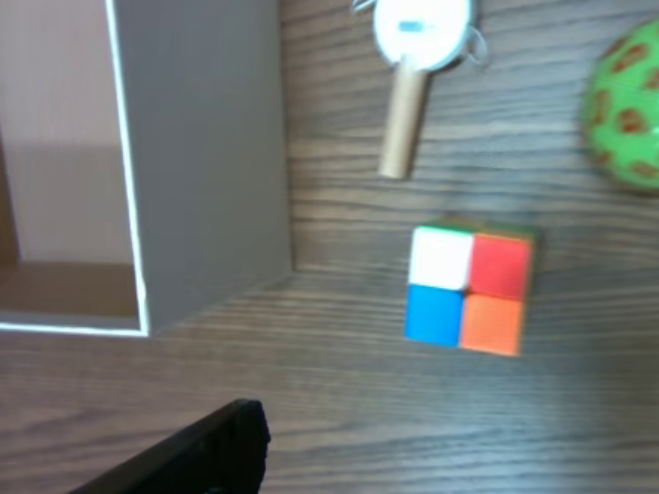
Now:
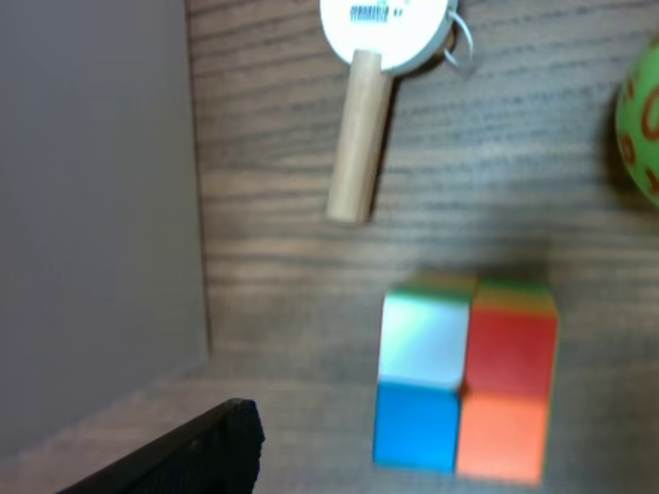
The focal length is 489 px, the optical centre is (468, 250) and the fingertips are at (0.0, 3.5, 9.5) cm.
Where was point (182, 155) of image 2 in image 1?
[272, 130]
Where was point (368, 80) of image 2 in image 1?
[410, 75]
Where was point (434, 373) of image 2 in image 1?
[446, 282]
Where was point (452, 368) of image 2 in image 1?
[459, 278]
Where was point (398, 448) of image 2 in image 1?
[422, 330]
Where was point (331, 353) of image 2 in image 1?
[378, 273]
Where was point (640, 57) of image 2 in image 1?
[595, 66]
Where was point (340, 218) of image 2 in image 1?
[387, 175]
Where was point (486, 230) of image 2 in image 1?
[493, 186]
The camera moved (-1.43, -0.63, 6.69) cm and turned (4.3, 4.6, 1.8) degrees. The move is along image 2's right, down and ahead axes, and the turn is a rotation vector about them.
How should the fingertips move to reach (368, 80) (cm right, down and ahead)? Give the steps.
Same point in image 1: (410, 75)
Lens distortion: small
With the camera's turn undone = (410, 75) rotated by (-4.3, -4.6, -1.8) degrees = (367, 116)
Parallax in y = 116 - 80 = 36 px
Pixels from centre = 116 - 250 = -134 px
Depth = (focal length * move down - pixels from centre * move ahead) / parallax = (489 * (-0.63) - (-134) * 6.69) / 36 = (-308.07 - (-896.46)) / 36 = 588.39 / 36 = 16.3 cm
Right of the camera = (x - centre x) * depth / focal length = (368 - 468) * 16.3 / 489 = -3.3 cm
Down from the camera = (y - centre y) * depth / focal length = (80 - 250) * 16.3 / 489 = -5.7 cm
From the fingertips = (right, down, depth) - fingertips = (-3.3, -5.7, 16.3) - (0.0, 3.5, 9.5) = (-3.3, -9.2, 6.8) cm
Would the fingertips close on that exact spot? no
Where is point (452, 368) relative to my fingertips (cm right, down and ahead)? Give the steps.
Same point in image 1: (459, 278)
Lens distortion: small
With the camera's turn undone = (459, 278) rotated by (-4.3, -4.6, -1.8) degrees = (421, 316)
Parallax in y = 316 - 368 = -52 px
Pixels from centre = 316 - 250 = 66 px
Depth = (focal length * move down - pixels from centre * move ahead) / parallax = (489 * (-0.63) - 66 * 6.69) / (-52) = (-308.07 - 441.54) / (-52) = -749.61 / (-52) = 14.4 cm
Right of the camera = (x - centre x) * depth / focal length = (452 - 468) * 14.4 / 489 = -0.5 cm
Down from the camera = (y - centre y) * depth / focal length = (368 - 250) * 14.4 / 489 = 3.5 cm
From the fingertips = (right, down, depth) - fingertips = (-0.5, 3.5, 14.4) - (0.0, 3.5, 9.5) = (-0.5, 0.0, 4.9) cm
Would the fingertips close on that exact spot? no
